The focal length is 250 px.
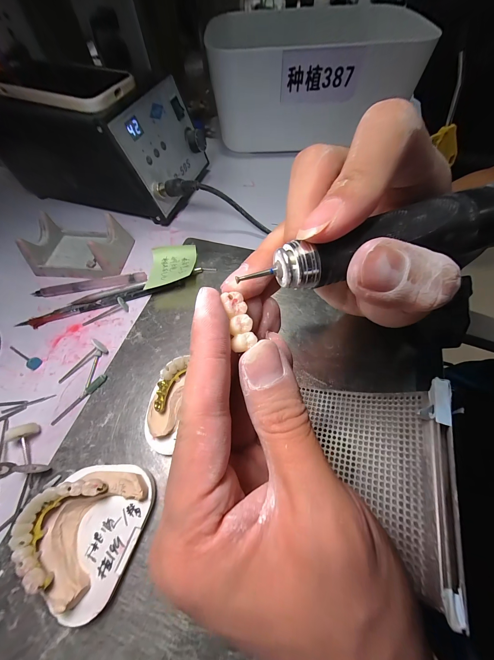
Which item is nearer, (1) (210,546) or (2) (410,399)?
(1) (210,546)

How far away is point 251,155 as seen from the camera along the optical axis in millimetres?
401

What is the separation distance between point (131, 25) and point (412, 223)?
1.716ft

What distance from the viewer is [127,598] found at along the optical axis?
0.498 feet

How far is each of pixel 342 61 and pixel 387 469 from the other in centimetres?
44.4

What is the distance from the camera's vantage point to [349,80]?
1.054 ft

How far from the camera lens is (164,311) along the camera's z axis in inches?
10.18

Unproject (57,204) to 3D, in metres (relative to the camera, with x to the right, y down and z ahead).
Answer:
(-0.274, -0.181, 0.355)

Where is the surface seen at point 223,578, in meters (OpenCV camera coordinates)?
(-0.007, 0.068, 0.068)

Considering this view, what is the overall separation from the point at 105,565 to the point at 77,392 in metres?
0.129

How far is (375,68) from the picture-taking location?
1.021ft

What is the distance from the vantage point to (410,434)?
0.484 feet

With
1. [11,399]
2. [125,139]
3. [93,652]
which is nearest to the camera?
[93,652]

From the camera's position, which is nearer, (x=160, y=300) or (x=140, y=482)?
(x=140, y=482)

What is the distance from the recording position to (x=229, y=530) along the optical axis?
74 millimetres

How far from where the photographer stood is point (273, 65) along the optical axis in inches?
11.92

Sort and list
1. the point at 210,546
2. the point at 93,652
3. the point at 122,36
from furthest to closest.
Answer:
the point at 122,36 > the point at 93,652 > the point at 210,546

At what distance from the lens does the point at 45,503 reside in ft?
0.494

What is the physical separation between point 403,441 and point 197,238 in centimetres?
29.1

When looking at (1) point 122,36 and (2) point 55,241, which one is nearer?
(2) point 55,241

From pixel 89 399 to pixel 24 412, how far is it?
5.4cm

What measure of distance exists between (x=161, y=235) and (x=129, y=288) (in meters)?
0.097

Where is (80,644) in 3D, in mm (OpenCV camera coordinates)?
(-97, 182, 143)
